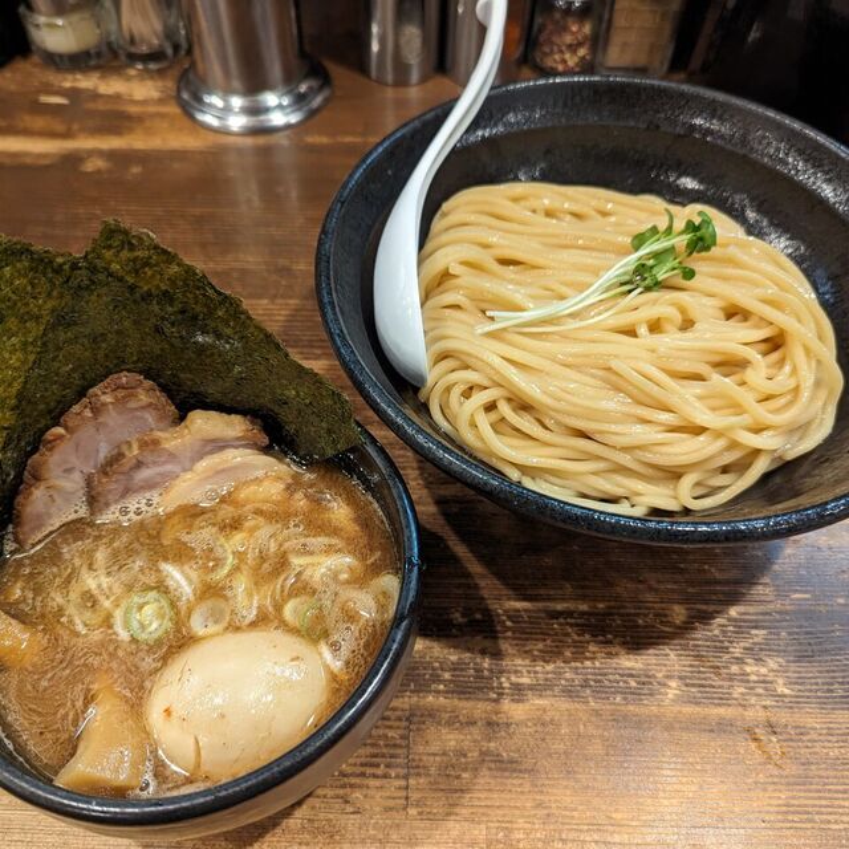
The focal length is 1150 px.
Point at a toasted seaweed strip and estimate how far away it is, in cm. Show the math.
Location: (206, 344)
Edges: (86, 254), (346, 447)
Size in the image = √((346 - 86)² + (447 - 254)²) = 324 px
Physical size ≈ 10.4 cm
Distance = focal length × physical size / size in the image = 1150 × 10.4 / 324 = 36.9 cm
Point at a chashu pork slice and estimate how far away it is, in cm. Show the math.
Location: (167, 457)
Edges: (89, 491), (252, 419)
Size in the image = √((252 - 89)² + (491 - 419)²) = 178 px
Physical size ≈ 5.9 cm
Distance = focal length × physical size / size in the image = 1150 × 5.9 / 178 = 38.1 cm
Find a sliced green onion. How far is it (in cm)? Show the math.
Location: (149, 616)
Edges: (138, 640), (159, 590)
Size in the image = √((159 - 138)² + (640 - 590)²) = 54 px
Physical size ≈ 1.7 cm
Distance = focal length × physical size / size in the image = 1150 × 1.7 / 54 = 36.2 cm
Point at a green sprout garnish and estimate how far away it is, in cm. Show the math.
Location: (624, 273)
Edges: (478, 332), (714, 231)
Size in the image = √((714 - 478)² + (332 - 231)²) = 257 px
Physical size ≈ 9.9 cm
Distance = focal length × physical size / size in the image = 1150 × 9.9 / 257 = 44.3 cm
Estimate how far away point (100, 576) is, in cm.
36.9
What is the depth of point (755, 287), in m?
0.446
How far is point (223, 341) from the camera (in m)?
0.371
